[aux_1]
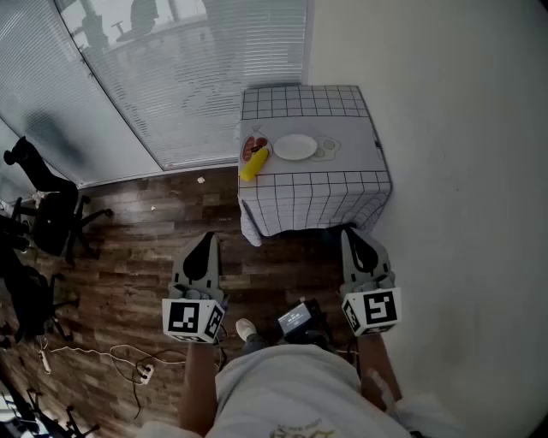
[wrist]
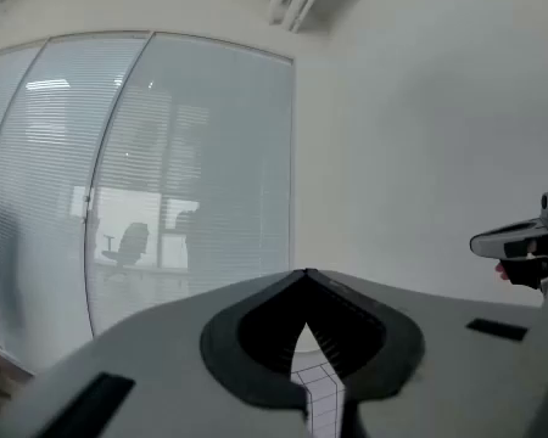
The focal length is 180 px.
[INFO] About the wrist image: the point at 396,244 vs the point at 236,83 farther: The point at 236,83.
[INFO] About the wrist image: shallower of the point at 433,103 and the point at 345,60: The point at 433,103.
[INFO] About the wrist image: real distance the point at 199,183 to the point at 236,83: 65.4 centimetres.
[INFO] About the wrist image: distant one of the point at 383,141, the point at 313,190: The point at 313,190.
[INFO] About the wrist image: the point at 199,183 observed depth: 87.4 centimetres.
